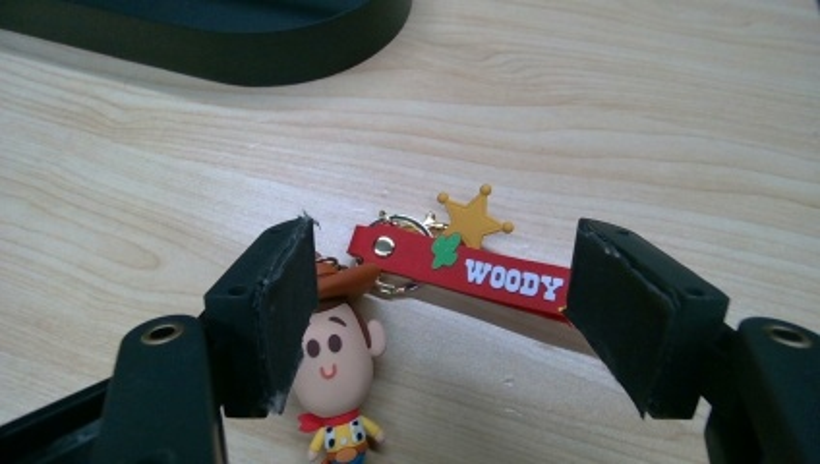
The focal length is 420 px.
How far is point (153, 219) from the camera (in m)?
0.167
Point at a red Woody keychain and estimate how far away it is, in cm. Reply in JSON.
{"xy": [426, 250], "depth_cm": 15.0}
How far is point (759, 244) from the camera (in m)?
0.166
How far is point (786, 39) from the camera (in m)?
0.228
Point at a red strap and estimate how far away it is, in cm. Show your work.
Position in the image: (523, 285)
Edge pixels: (456, 290), (467, 247)
Size in the image = √((467 - 456)² + (290 - 247)²) = 44 px
Actual size ≈ 1.6 cm
Depth = focal length × actual size / size in the image = 420 × 1.6 / 44 = 15.3 cm
